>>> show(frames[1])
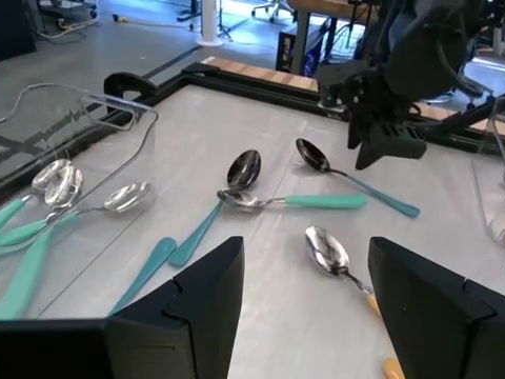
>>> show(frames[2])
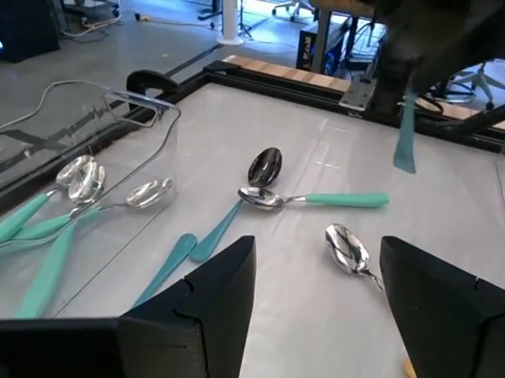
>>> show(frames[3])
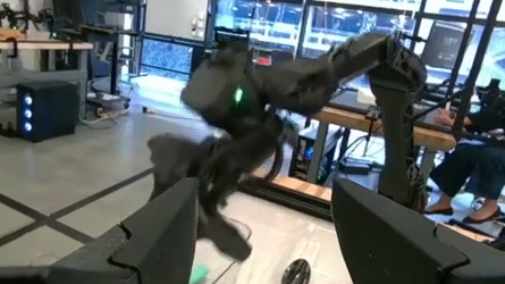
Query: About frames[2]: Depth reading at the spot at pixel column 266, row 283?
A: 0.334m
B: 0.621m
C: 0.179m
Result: A
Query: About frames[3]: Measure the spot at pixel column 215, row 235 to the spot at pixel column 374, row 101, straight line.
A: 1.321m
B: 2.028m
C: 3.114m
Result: B
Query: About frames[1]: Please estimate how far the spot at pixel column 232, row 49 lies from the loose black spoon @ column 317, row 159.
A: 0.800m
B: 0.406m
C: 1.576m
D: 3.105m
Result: D
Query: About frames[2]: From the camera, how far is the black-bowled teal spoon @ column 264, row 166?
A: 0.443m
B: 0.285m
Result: A
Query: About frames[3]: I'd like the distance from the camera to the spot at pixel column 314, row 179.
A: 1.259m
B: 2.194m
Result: B
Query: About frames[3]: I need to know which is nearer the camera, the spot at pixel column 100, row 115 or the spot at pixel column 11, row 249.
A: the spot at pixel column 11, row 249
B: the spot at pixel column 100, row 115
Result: A
